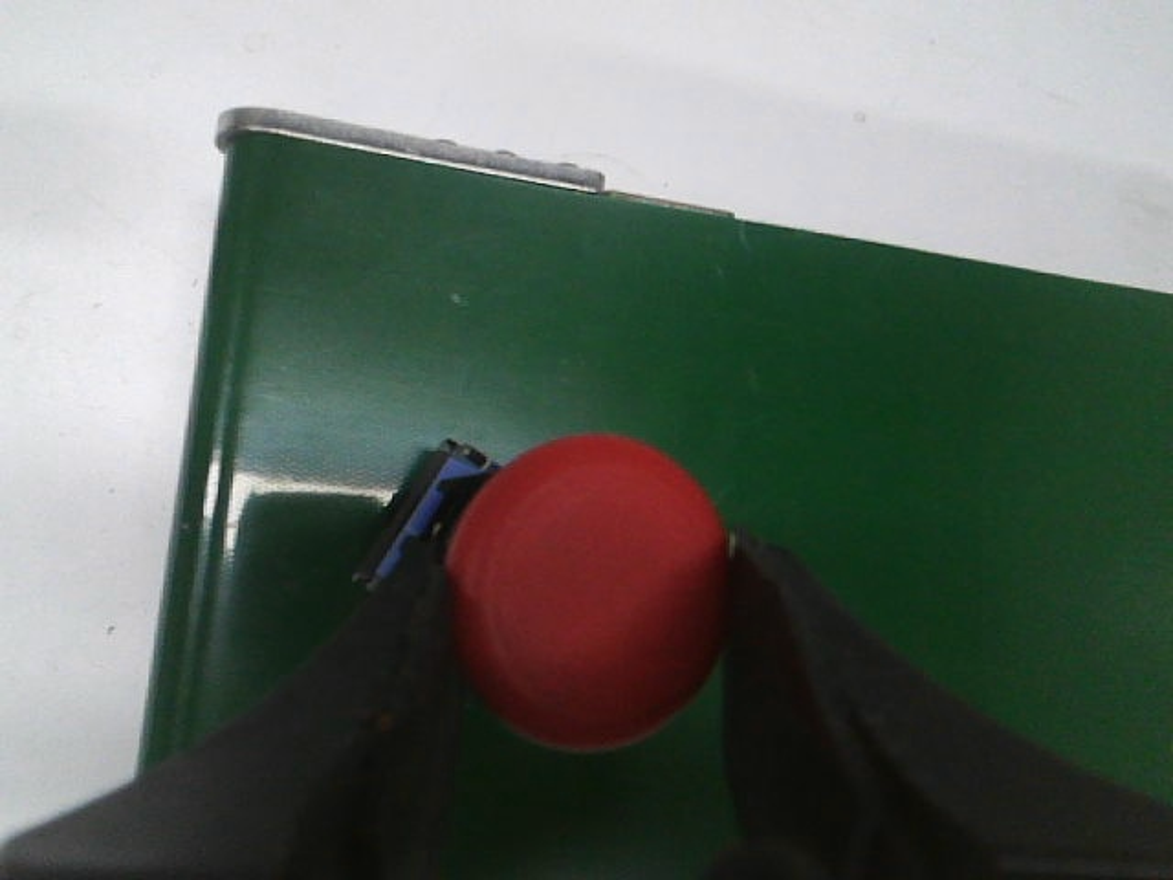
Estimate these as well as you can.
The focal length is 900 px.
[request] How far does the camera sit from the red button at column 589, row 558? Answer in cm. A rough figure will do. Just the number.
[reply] 12
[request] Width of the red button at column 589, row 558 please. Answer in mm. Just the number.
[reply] 36
